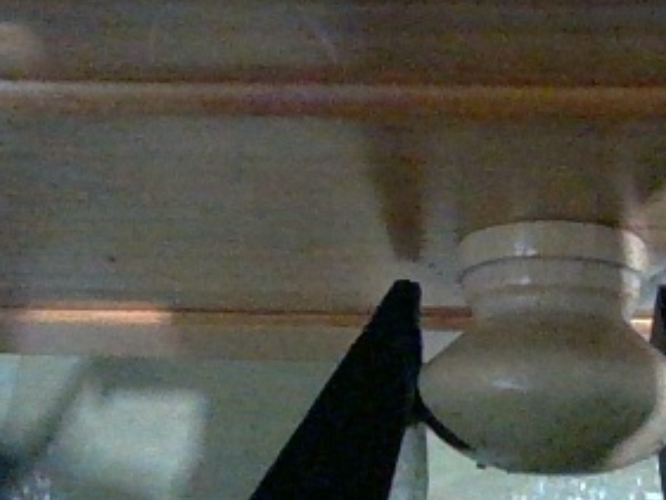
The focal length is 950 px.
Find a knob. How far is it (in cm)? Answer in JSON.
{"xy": [551, 382], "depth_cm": 7.7}
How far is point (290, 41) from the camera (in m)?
0.063
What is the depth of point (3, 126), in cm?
7.2
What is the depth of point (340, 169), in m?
0.079
